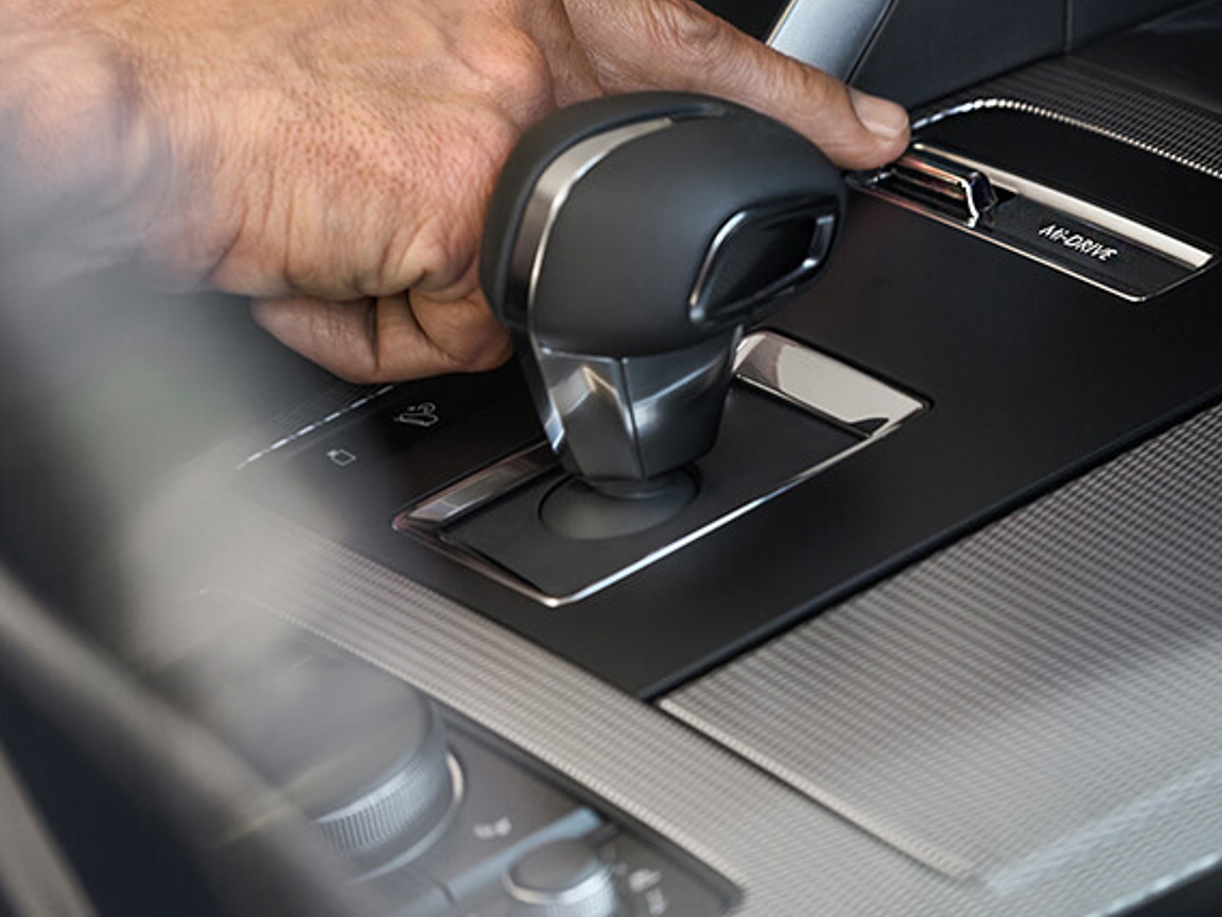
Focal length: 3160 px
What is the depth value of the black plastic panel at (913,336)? approximately 83.5 cm
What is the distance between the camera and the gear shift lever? approximately 72.1 cm
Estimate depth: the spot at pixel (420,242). approximately 79.4 cm
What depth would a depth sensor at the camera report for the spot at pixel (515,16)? approximately 83.9 cm
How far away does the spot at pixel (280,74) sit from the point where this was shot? approximately 80.8 cm
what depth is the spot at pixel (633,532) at approximately 76.7 cm
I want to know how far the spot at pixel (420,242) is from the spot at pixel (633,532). approximately 9.4 cm
